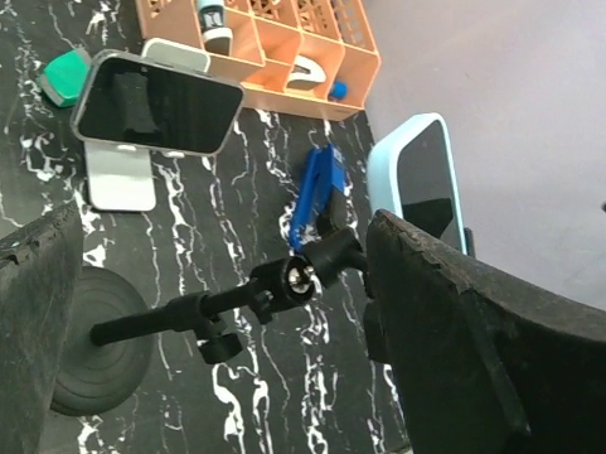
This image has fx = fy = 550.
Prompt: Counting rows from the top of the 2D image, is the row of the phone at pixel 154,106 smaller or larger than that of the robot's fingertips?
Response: The row number is smaller for the phone at pixel 154,106.

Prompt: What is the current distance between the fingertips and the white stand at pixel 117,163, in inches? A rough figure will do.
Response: That's about 15 inches.

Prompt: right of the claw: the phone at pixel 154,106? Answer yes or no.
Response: No

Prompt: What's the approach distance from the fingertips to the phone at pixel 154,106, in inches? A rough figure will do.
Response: The phone at pixel 154,106 is 9 inches ahead.

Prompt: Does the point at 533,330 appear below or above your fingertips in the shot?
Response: In the shot, the point at 533,330 is below the fingertips.

